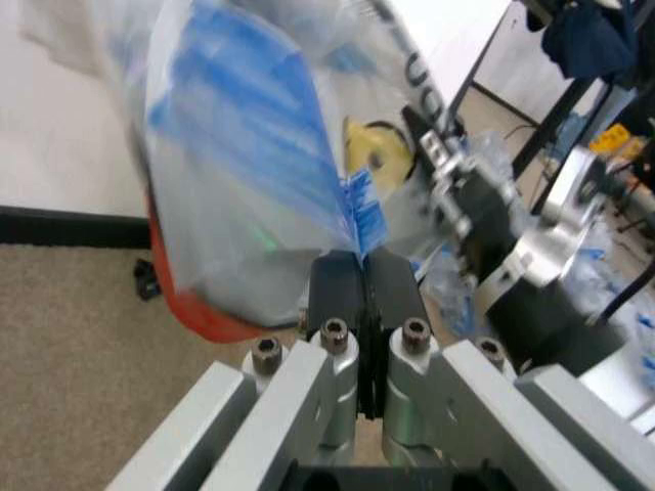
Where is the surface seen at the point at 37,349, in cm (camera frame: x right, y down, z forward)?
(-37.2, 9.6, 42.0)

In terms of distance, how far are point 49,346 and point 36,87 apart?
24.2cm

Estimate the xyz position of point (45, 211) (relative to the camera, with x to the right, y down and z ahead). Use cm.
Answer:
(-39.9, -4.1, 46.3)

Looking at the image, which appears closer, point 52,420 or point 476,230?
point 476,230

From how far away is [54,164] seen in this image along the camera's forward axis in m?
0.43

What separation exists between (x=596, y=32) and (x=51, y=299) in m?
1.25

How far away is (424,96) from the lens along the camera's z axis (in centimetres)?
26.8

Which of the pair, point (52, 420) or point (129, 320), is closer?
point (52, 420)

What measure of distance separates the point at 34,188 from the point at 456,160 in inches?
20.82

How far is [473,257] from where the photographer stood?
0.22 meters

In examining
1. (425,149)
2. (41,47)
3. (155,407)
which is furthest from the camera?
(155,407)

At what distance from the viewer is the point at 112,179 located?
1.568 ft

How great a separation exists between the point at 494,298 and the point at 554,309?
0.03 metres

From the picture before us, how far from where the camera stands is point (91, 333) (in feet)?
1.51

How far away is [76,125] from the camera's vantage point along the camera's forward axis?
0.42m

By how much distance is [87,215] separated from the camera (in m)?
0.49

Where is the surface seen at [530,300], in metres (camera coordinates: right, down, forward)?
(0.124, 0.023, 0.202)

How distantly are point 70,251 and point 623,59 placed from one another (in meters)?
1.31

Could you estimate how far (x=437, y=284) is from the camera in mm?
894

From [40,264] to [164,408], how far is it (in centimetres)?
24.0

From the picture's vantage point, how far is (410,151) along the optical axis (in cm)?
26.9

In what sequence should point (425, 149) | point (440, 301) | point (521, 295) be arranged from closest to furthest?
point (521, 295), point (425, 149), point (440, 301)

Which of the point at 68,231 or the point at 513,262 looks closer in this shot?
the point at 513,262
